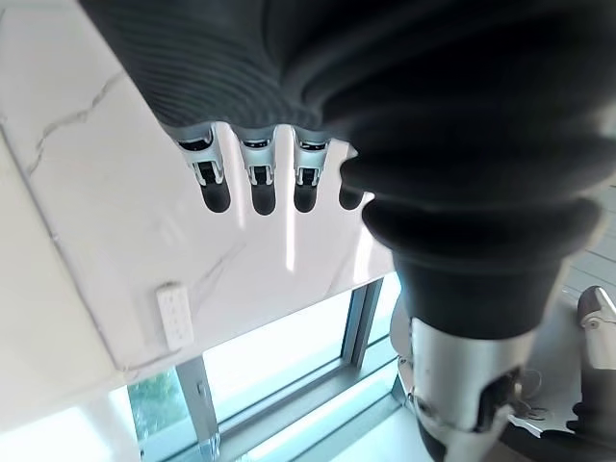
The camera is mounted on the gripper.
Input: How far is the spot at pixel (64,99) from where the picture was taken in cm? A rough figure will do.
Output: approximately 48cm
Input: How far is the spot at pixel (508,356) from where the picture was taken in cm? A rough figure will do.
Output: approximately 7cm
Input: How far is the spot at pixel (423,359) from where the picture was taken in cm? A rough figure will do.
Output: approximately 8cm
